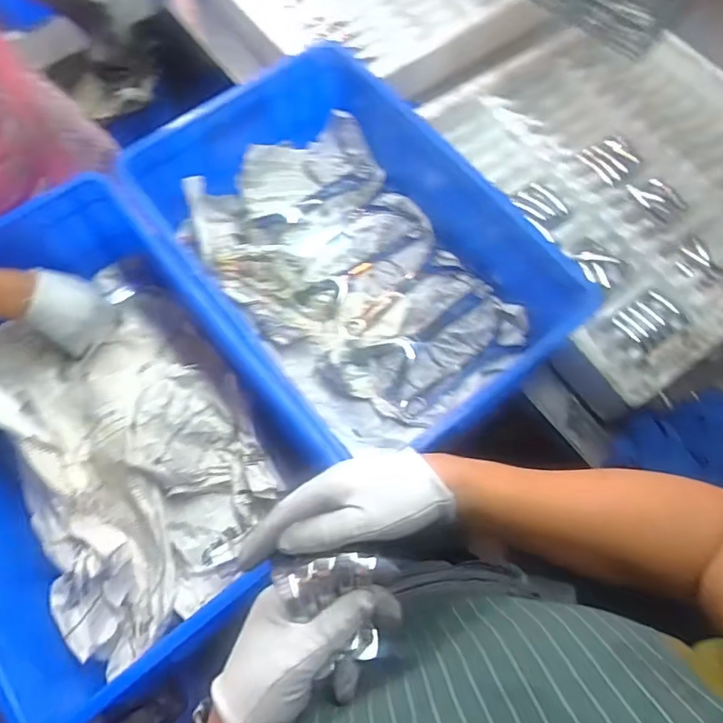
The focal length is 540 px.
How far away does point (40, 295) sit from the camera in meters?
0.67

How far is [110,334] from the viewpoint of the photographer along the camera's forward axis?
73.7cm

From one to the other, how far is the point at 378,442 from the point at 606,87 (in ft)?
2.26

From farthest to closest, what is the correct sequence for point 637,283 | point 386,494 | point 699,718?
1. point 637,283
2. point 386,494
3. point 699,718

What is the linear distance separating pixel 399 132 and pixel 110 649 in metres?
0.74

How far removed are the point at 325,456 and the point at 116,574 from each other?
269 mm

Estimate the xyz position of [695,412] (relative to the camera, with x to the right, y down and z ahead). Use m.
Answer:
(0.460, 0.070, 0.739)

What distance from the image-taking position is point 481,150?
865mm

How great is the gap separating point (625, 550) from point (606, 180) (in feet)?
2.19

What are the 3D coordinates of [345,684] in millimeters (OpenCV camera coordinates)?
(-10, 194, 323)

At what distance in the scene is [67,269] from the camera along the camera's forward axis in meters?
0.74

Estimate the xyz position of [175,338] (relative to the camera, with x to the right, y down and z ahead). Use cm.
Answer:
(-26.4, -3.2, 76.1)

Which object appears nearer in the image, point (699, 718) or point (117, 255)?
point (699, 718)

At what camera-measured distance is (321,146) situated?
82.3 cm

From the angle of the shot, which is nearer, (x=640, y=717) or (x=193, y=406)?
(x=640, y=717)

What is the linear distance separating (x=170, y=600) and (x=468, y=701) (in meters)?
0.47

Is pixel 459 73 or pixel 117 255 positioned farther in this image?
pixel 459 73

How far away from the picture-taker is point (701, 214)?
0.80m

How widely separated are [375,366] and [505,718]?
488mm

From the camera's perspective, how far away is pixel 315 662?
0.31 meters

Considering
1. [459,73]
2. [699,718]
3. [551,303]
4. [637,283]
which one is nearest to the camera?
[699,718]

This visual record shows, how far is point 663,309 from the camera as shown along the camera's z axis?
74.7cm

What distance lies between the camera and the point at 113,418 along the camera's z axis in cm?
68.1
